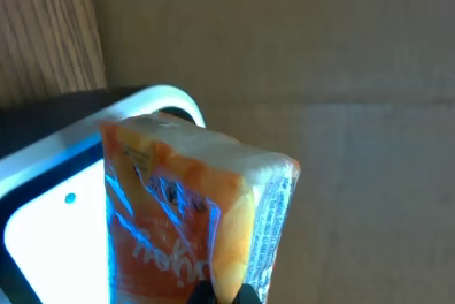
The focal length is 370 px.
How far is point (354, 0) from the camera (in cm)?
17.3
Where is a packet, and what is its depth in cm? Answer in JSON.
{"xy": [200, 189], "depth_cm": 8.6}
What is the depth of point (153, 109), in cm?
12.7
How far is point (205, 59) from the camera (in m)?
0.213
